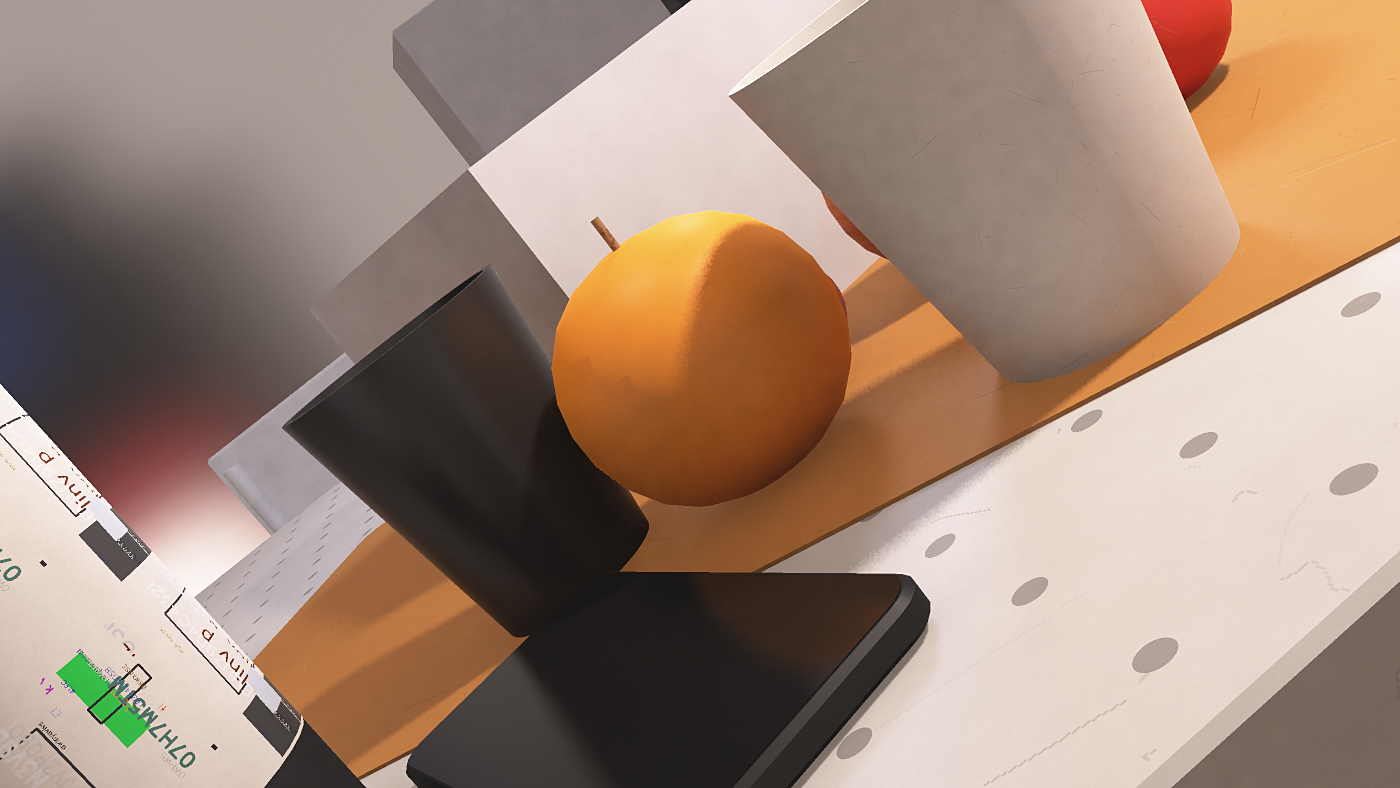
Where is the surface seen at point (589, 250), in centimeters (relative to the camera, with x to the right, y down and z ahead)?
(-3.8, -5.0, 47.3)

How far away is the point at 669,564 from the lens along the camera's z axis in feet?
1.231

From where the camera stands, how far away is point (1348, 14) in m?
0.394

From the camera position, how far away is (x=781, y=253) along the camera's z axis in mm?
354

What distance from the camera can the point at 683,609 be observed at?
0.312m

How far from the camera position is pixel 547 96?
3.310m

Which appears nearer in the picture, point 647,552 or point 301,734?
point 301,734

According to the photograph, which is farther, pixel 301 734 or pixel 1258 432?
pixel 301 734

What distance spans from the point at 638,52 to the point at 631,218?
0.061m

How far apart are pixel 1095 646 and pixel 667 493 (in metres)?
0.166

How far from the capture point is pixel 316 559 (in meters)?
0.847

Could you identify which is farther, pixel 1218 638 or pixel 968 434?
pixel 968 434

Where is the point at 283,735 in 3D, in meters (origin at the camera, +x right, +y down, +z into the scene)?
(-0.093, 0.077, 0.305)

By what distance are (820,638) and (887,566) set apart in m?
0.037

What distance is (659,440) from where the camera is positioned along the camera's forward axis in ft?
1.127

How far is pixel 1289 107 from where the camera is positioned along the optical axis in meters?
0.359

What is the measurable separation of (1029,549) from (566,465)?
0.575 feet
